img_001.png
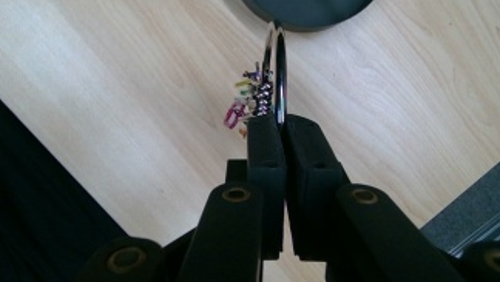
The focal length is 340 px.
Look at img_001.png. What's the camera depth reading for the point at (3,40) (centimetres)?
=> 29.7 cm.
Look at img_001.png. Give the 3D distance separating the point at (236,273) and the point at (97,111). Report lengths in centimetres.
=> 30.1 cm.
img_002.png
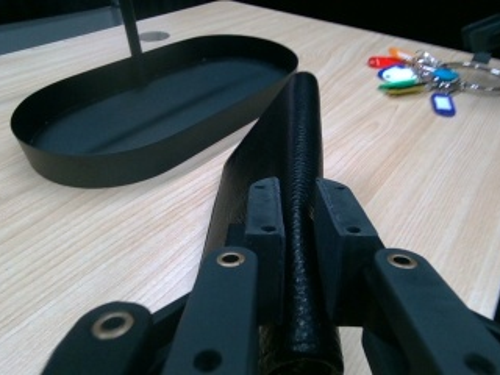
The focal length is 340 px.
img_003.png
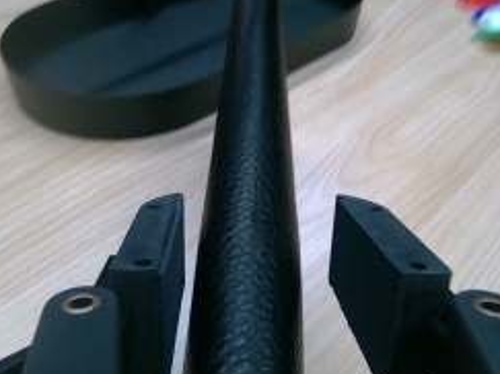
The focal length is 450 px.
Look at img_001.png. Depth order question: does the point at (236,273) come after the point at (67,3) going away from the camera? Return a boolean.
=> False
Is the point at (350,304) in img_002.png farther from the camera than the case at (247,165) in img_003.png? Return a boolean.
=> False
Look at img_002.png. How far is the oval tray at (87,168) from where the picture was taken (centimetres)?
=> 24.7 cm.
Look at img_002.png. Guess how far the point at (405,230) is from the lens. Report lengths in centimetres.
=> 22.5 cm.
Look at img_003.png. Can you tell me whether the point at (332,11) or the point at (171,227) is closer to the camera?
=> The point at (171,227).
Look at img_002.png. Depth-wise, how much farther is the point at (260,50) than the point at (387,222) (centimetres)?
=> 20.2 cm.
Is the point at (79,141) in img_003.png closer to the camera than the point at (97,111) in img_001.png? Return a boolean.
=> True
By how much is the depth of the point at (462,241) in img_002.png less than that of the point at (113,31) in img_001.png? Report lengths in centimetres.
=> 8.9 cm.
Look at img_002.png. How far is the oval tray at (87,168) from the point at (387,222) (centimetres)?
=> 21.5 cm.
